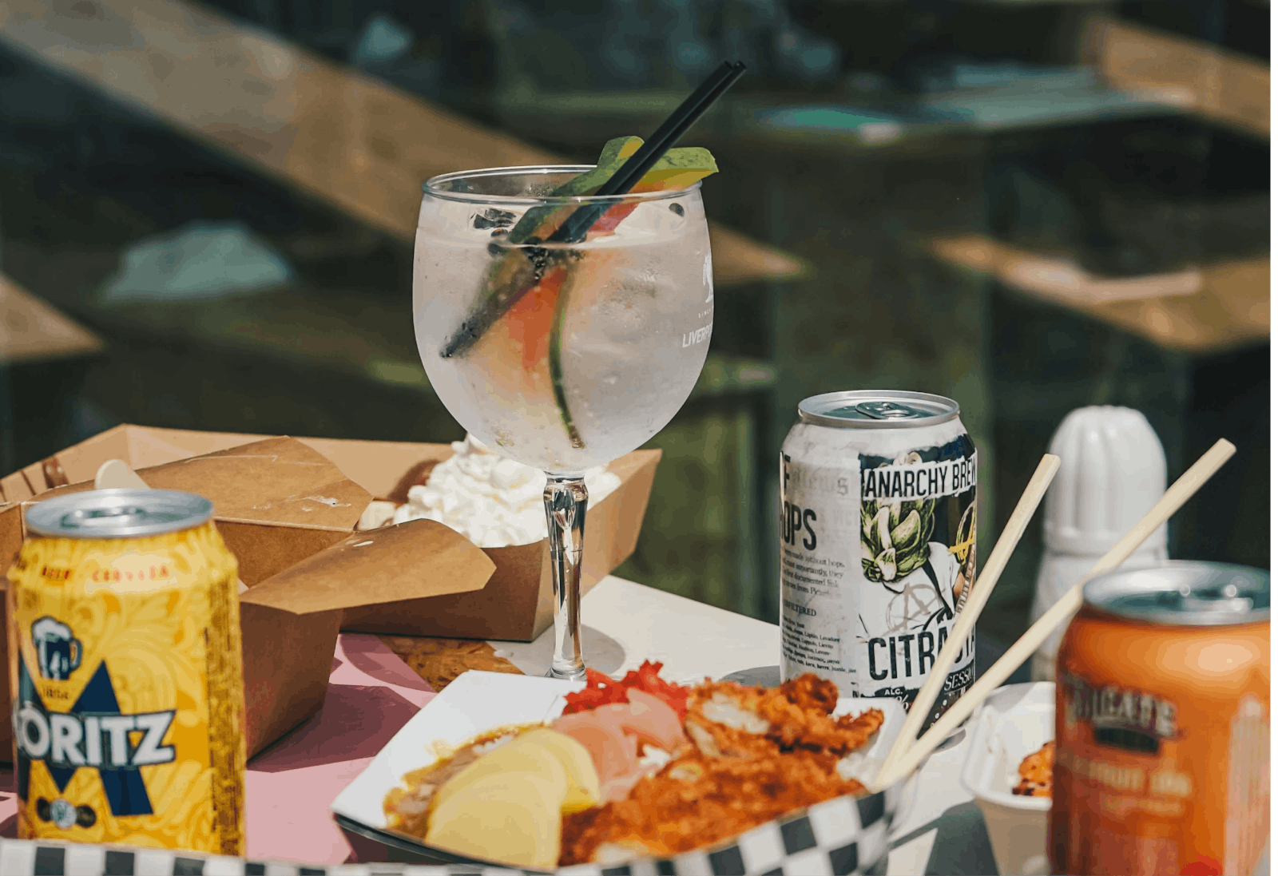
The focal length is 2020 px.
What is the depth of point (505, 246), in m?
0.686
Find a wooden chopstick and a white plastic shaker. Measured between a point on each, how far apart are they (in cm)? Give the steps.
Wooden chopstick: pixel (1058, 612), depth ≈ 60.3 cm
White plastic shaker: pixel (1097, 506), depth ≈ 74.8 cm
Offset in the image plane ≈ 5.2 cm
Depth offset = 74.8 - 60.3 = 14.5 cm
Total distance = sqrt(offset in the image plane^2 + depth offset^2) = sqrt(5.2^2 + 14.5^2) = 15.4 cm
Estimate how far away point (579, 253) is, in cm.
68.3
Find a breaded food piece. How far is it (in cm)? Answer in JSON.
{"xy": [728, 771], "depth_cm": 61.3}
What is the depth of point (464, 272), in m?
0.697
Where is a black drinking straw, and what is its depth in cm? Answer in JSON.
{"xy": [596, 210], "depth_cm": 68.1}
